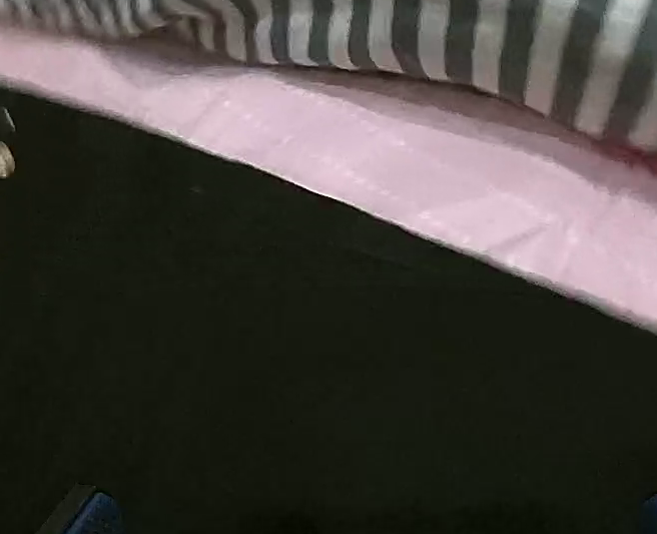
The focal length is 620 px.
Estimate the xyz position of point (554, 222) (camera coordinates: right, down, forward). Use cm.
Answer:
(7.4, -1.5, 19.5)

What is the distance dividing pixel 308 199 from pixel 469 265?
59mm

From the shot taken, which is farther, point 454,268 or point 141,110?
point 141,110

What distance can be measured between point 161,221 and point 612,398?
0.515 feet

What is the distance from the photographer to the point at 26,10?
12.46 inches

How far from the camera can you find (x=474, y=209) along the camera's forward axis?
0.669 ft

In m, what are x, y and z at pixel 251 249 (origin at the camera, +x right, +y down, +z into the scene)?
(-0.025, -0.006, 0.203)

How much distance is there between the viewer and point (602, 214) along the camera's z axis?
0.19m

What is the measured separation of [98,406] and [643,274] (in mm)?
179

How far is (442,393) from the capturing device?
0.17 meters

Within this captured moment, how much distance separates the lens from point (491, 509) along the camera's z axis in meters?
0.15

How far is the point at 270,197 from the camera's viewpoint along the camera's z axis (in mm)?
212

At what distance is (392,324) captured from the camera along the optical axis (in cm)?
18.1

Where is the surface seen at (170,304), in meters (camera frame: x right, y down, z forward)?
(-0.052, 0.012, 0.199)

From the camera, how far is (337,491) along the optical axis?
15.8 cm

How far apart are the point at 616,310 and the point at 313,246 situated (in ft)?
0.32

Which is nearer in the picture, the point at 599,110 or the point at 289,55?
the point at 599,110

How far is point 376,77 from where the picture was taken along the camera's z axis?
24.6 cm

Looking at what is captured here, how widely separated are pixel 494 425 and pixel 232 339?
8.3 cm

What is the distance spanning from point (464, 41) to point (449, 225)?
0.06m

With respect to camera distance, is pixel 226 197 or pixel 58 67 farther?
pixel 58 67

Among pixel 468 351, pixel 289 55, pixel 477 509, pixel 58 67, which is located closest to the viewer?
pixel 477 509

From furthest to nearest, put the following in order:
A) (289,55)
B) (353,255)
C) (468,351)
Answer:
(289,55) → (353,255) → (468,351)
